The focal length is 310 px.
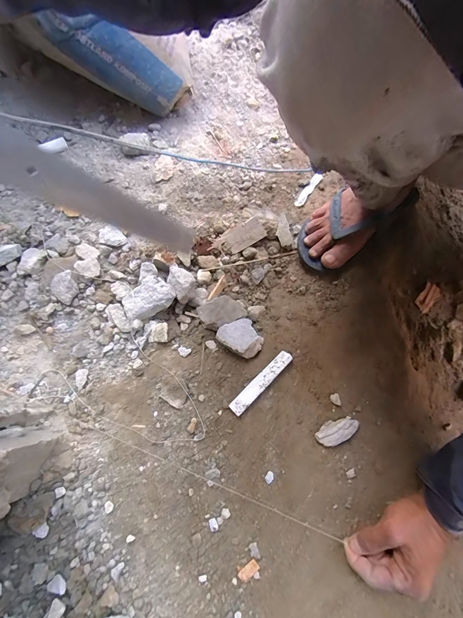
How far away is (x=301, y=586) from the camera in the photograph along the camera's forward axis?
38.9 centimetres

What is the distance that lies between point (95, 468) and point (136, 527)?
3.77 inches

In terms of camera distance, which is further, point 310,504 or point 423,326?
point 423,326

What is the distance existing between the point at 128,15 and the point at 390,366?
49.7cm

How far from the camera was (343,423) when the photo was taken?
1.370 ft

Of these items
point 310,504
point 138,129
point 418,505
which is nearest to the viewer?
point 418,505

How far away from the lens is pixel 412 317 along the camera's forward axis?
52.4 cm

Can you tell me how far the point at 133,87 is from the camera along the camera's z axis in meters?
0.561

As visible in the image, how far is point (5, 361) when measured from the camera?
1.563 ft

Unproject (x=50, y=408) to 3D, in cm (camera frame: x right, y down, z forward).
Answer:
(-26.7, 14.7, 45.3)

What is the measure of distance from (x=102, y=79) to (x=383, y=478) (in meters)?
0.793

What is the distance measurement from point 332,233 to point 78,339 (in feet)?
1.453

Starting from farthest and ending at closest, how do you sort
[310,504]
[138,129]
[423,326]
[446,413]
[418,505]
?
[138,129], [423,326], [446,413], [310,504], [418,505]

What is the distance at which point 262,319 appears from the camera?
0.506 metres

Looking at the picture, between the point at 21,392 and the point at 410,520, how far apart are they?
21.52 inches

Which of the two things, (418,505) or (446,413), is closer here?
(418,505)

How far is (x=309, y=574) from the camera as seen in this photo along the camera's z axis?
0.391m

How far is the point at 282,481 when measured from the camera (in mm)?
417

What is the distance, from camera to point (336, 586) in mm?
389

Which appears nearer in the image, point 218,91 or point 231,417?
point 231,417

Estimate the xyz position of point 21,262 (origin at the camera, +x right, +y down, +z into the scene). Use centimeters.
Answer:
(-34.5, -7.7, 50.5)

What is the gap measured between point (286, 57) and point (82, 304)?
457mm

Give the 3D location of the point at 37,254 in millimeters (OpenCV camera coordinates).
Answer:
(-326, -91, 516)
